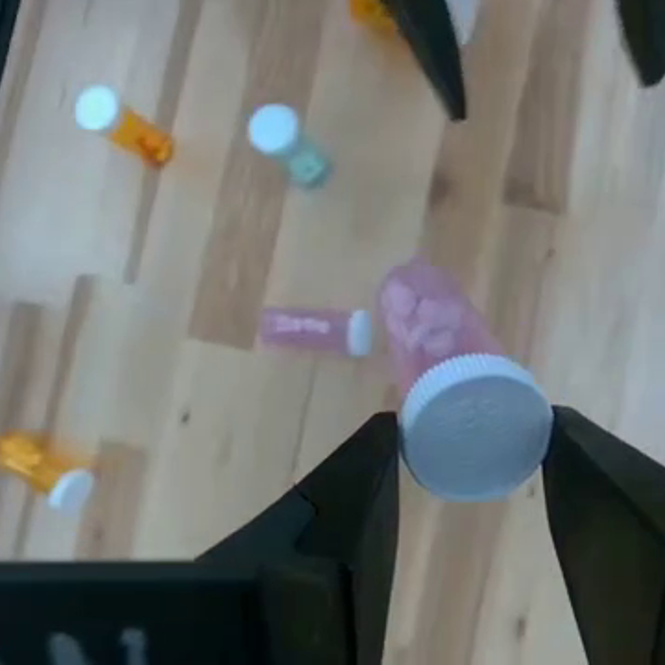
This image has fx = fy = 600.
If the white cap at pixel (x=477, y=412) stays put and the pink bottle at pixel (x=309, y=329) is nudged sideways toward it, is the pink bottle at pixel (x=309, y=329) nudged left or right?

right

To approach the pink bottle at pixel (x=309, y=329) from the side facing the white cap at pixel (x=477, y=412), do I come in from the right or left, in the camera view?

right

